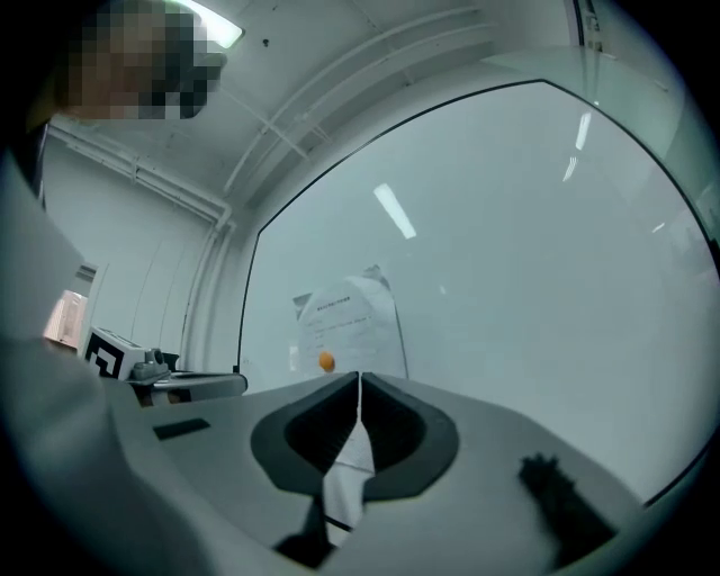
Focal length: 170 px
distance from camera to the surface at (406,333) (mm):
211
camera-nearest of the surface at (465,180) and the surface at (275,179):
surface at (465,180)
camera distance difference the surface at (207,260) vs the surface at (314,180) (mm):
1069
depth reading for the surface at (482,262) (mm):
181
